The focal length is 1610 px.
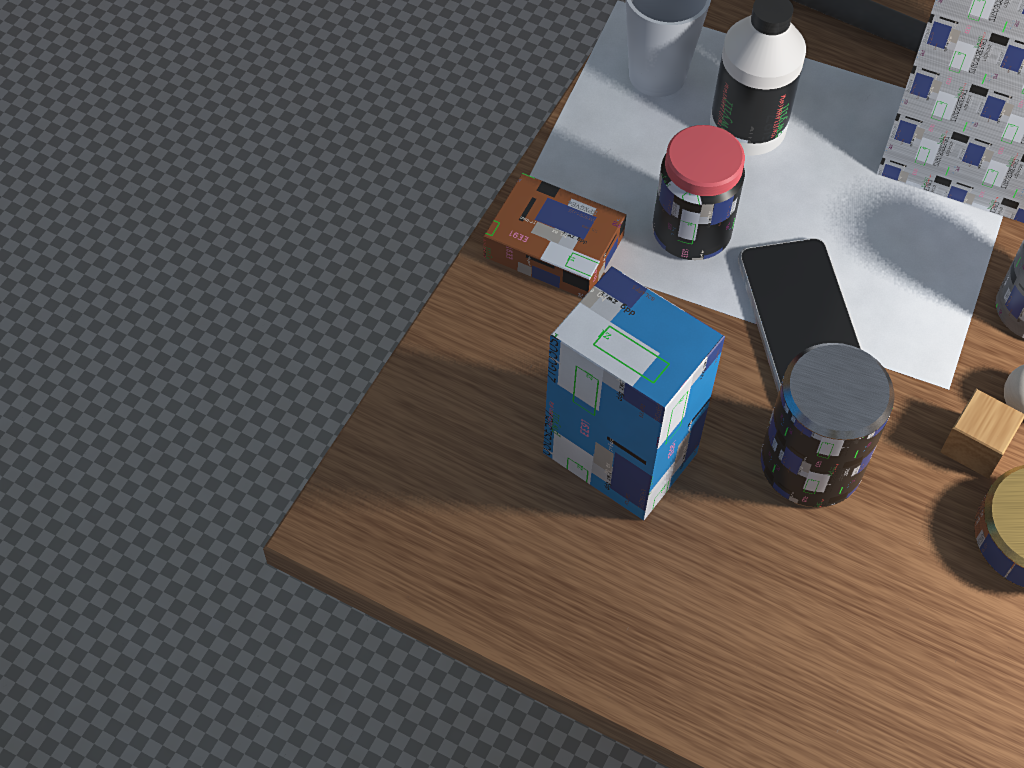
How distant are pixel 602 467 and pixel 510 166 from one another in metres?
1.088

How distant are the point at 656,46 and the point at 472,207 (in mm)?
858

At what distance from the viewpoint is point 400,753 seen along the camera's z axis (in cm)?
174.4

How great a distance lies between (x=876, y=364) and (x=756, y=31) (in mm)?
291

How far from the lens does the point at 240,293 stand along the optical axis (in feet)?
6.691

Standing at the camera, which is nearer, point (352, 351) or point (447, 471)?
point (447, 471)

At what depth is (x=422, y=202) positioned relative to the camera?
2114mm

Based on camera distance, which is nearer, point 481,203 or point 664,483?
point 664,483

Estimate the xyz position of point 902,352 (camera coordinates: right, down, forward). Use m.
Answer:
(0.293, -0.024, 1.210)

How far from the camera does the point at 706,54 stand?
1.356 meters

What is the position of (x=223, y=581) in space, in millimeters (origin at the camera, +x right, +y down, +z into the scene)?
(-330, 226, 1842)

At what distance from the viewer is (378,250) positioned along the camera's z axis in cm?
207.5

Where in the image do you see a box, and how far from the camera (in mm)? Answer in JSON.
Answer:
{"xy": [628, 391], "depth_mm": 1012}

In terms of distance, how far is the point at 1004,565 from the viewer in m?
1.103

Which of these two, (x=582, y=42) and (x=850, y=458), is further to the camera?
(x=582, y=42)

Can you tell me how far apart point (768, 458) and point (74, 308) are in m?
1.162

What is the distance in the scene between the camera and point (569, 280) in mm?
1219

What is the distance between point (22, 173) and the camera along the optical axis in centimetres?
213.0

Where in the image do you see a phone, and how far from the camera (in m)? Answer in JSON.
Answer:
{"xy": [795, 300], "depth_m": 1.223}
